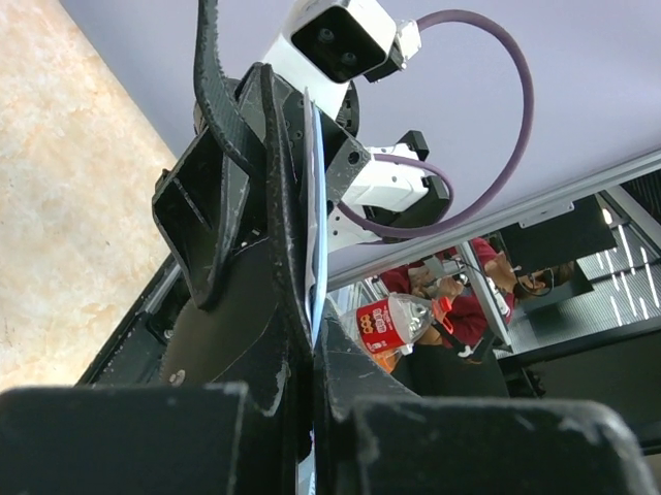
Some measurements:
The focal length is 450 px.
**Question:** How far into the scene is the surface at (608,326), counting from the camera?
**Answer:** ~4662 millimetres

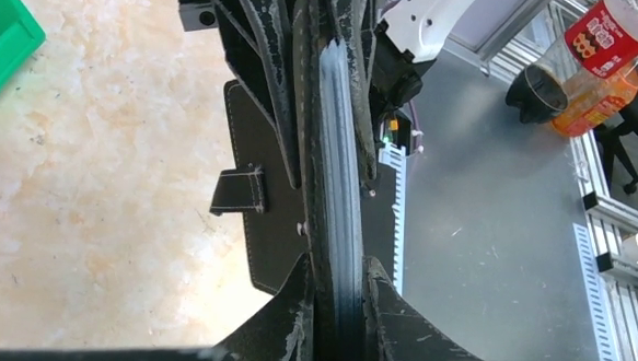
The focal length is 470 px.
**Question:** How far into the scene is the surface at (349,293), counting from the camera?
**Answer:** ~108 millimetres

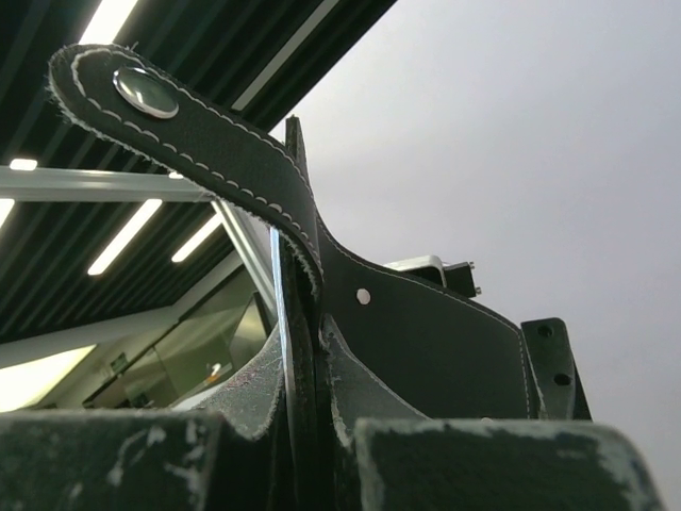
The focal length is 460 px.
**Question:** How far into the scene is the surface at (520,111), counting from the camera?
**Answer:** ~576 millimetres

